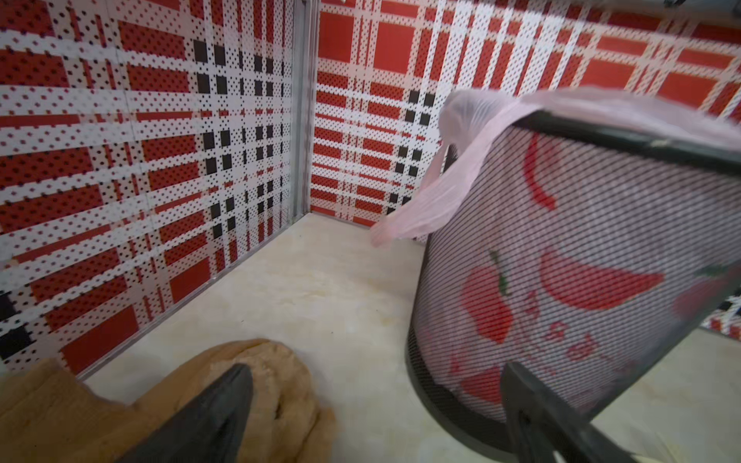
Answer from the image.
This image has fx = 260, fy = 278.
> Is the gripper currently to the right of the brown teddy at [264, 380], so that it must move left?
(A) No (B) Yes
(B)
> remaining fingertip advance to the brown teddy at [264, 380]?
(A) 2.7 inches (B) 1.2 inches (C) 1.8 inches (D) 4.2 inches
(C)
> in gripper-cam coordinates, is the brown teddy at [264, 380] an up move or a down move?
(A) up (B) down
(B)
